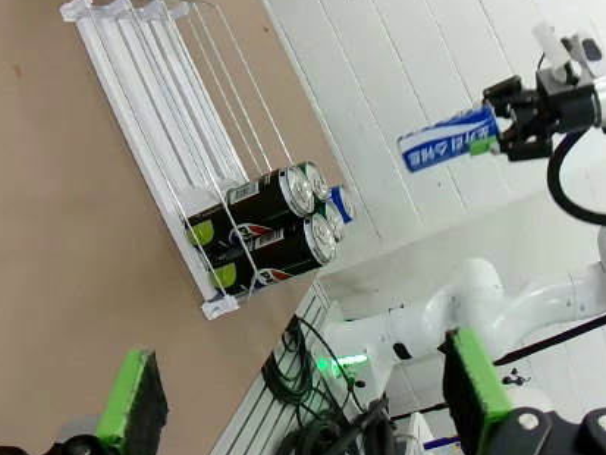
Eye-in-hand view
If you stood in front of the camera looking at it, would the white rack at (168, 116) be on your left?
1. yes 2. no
2
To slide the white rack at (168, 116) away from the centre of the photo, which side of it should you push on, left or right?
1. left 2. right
2
